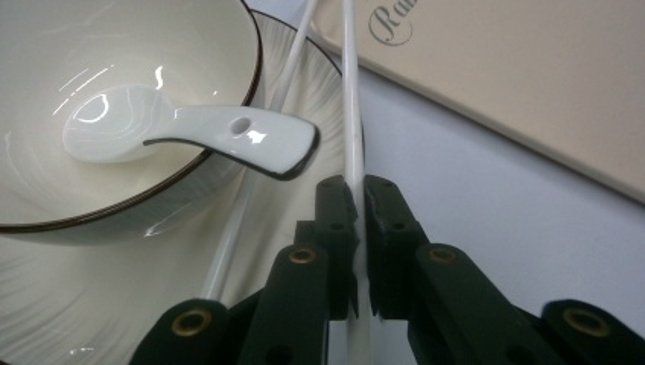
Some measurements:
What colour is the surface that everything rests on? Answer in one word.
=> White
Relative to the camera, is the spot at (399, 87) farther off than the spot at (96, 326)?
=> yes
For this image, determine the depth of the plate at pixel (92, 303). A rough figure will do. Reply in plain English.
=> The depth is 5 inches.
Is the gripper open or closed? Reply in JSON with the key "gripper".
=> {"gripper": "closed"}
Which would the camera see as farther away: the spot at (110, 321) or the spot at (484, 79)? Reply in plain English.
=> The spot at (484, 79) is further away.
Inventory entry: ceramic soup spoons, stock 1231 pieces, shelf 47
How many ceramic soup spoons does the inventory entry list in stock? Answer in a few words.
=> 1231 pieces
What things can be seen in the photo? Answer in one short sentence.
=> There is a bowl with a spoon in it, a plate, two thin white sticks, a beige flat item with lettering, and a black gripper.
